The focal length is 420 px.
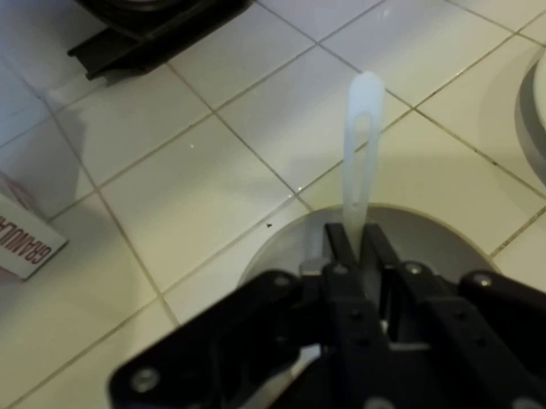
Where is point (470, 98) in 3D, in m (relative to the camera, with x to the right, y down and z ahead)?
(0.146, -0.079, 0.307)

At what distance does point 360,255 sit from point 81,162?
0.276 meters

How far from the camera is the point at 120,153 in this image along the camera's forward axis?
1.144 ft

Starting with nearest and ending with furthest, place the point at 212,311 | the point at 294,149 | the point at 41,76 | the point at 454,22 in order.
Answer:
the point at 212,311
the point at 294,149
the point at 454,22
the point at 41,76

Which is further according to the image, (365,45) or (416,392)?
(365,45)

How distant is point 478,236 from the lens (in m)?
0.251

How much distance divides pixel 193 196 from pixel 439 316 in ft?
0.775

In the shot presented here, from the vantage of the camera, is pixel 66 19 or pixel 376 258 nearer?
pixel 376 258

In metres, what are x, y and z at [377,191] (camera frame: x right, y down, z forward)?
(0.071, -0.009, 0.281)

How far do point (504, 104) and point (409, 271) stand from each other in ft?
0.763

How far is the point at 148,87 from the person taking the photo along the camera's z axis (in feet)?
1.268

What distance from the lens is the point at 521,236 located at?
24.6 cm

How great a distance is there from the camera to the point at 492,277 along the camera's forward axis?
119mm

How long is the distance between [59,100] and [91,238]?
17.1 centimetres

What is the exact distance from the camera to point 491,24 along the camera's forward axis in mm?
344

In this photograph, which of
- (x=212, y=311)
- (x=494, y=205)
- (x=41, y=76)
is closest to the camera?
(x=212, y=311)

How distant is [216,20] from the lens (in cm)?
40.4

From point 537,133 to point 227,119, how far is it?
0.227m

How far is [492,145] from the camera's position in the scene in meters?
0.282

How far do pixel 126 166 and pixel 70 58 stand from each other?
0.142 m

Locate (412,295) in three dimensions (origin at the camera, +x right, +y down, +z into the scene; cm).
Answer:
(3.8, 2.5, 11.3)

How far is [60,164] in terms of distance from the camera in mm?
355
